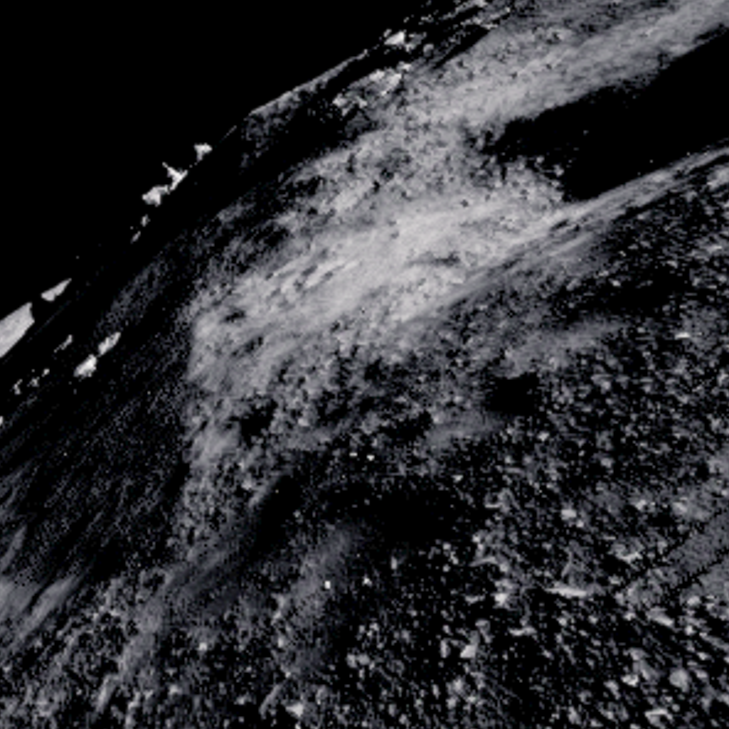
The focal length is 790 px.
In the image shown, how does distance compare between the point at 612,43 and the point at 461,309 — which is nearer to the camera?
the point at 461,309

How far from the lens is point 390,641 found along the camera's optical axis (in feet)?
11.8

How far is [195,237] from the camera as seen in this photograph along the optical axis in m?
28.5

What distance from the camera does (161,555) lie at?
660cm

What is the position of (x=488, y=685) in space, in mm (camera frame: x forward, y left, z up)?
(3004, -445, -1215)

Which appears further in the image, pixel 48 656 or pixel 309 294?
pixel 309 294

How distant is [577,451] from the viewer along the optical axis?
419 centimetres

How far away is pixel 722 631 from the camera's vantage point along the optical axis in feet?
8.79

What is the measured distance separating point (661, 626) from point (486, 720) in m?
0.67

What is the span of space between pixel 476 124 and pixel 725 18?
5383 millimetres

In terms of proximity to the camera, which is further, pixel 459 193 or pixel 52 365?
pixel 52 365

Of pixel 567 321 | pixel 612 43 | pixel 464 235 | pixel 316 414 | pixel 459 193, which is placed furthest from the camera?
pixel 612 43

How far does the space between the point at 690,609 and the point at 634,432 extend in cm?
133

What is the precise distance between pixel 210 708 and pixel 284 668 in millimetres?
483

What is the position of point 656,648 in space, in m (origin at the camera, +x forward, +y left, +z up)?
(2.75, -0.93, -0.95)

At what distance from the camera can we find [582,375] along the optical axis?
16.3 feet

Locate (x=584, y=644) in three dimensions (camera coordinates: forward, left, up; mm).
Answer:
(2945, -758, -1012)

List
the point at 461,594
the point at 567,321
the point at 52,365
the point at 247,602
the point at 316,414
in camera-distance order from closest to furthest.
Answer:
the point at 461,594 < the point at 247,602 < the point at 567,321 < the point at 316,414 < the point at 52,365

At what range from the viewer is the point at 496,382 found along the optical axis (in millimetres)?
5666

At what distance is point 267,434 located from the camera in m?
7.85

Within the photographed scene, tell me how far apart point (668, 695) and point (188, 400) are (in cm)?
864

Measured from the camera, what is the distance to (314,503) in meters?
5.65

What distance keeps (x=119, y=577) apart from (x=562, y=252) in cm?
490
